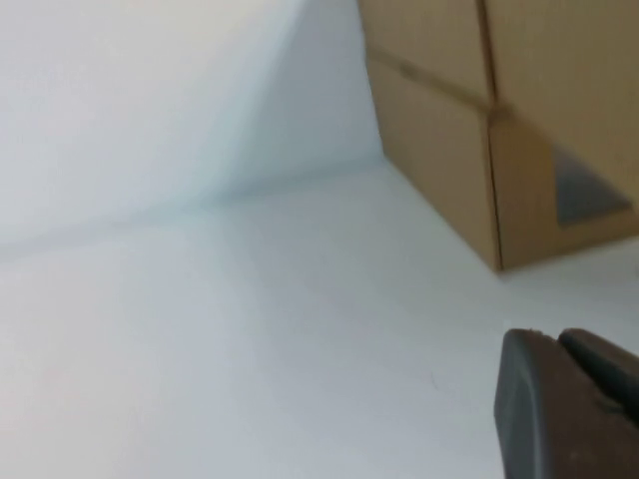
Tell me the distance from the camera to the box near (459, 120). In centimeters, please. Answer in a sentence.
I'd estimate 46.1 cm.
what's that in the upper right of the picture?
it looks like a stack of brown cardboard boxes.
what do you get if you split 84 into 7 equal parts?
12 in each part
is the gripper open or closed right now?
it looks closed, or very nearly.
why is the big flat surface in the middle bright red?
it isn't red, it's a pale bluish white.
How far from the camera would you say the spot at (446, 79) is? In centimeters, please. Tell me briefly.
Roughly 46.9 cm.
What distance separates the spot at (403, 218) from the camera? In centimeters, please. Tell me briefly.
Roughly 63.5 cm.
